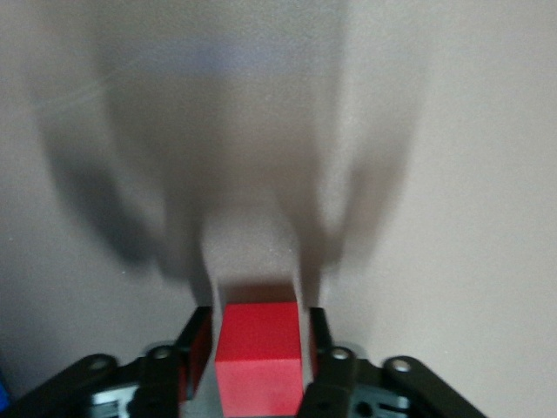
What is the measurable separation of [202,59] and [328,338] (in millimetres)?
113

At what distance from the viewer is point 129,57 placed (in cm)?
11.8

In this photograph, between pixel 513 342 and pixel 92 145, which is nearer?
pixel 92 145

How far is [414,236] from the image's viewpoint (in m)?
0.148

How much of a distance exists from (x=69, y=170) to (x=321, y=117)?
0.338 feet

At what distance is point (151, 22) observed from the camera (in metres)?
0.113

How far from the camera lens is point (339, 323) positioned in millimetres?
170

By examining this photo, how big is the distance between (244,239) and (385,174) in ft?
0.216

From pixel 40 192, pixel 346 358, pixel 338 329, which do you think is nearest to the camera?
pixel 346 358

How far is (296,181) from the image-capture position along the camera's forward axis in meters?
0.138

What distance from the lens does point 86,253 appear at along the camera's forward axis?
0.153 meters

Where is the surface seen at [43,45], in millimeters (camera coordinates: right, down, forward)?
(-82, -58, 116)

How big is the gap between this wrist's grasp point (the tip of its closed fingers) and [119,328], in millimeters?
74

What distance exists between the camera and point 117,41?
4.55 inches

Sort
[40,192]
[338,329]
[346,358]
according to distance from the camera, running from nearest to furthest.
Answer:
[346,358] → [40,192] → [338,329]

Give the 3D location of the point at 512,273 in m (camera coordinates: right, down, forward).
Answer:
(0.108, 0.029, 0.156)

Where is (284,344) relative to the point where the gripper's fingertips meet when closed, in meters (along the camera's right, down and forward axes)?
(0.012, -0.008, -0.025)

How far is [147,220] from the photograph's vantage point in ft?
0.478

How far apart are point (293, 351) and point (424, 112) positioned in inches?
4.15

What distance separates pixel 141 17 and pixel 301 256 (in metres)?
0.110

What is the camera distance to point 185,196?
0.141m

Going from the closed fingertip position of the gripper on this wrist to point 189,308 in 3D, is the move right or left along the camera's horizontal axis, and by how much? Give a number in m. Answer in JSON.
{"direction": "left", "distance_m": 0.035}

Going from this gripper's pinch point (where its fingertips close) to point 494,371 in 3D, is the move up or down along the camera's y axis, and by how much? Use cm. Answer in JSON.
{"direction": "down", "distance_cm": 2.5}

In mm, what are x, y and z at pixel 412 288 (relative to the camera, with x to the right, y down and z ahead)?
(63, 36, 161)

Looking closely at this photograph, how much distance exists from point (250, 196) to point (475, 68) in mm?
96

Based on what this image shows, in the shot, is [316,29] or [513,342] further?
[513,342]

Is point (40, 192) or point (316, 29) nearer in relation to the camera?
point (316, 29)
